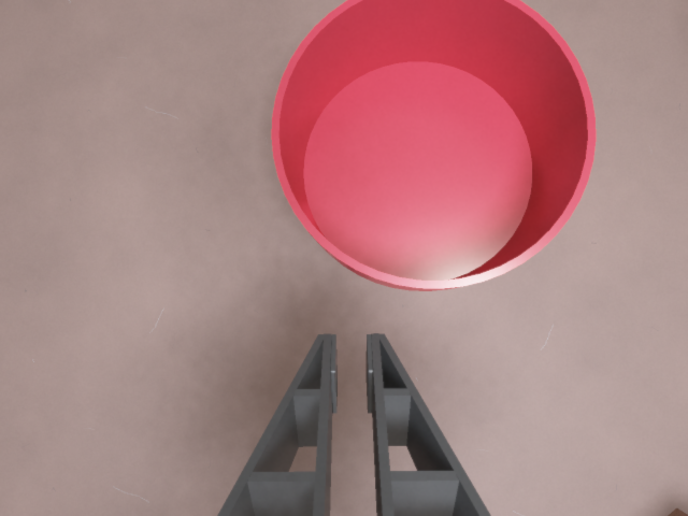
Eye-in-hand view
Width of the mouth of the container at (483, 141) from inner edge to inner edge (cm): 12
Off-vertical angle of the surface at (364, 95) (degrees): 90
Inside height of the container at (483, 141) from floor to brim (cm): 6
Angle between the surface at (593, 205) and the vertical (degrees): 90
